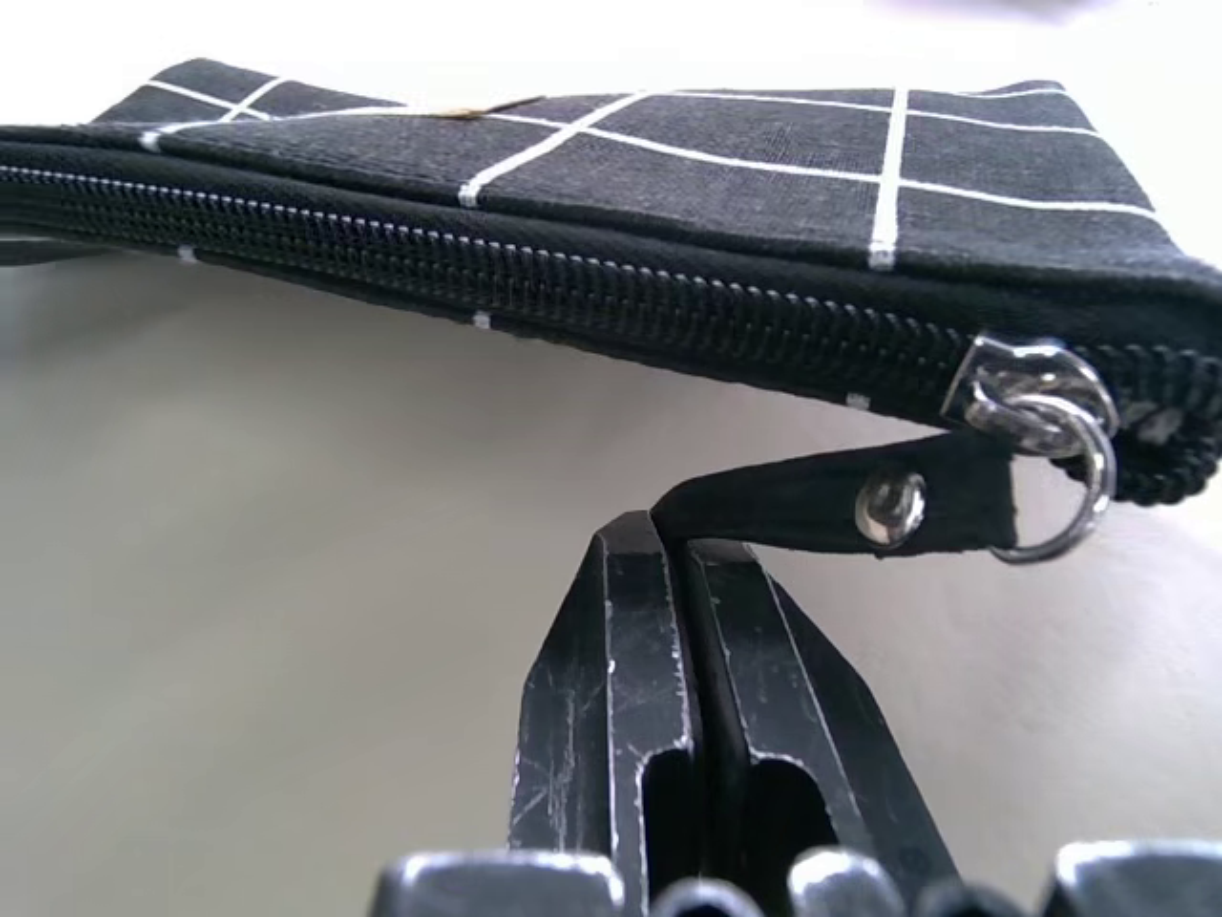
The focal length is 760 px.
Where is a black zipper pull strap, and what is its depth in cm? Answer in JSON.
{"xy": [930, 495], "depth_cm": 6.9}
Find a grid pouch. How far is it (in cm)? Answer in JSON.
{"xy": [944, 258], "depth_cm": 6.5}
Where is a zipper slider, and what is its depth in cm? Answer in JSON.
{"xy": [1033, 396], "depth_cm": 6.3}
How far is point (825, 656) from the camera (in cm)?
6.7
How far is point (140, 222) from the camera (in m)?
0.094
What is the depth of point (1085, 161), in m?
0.108
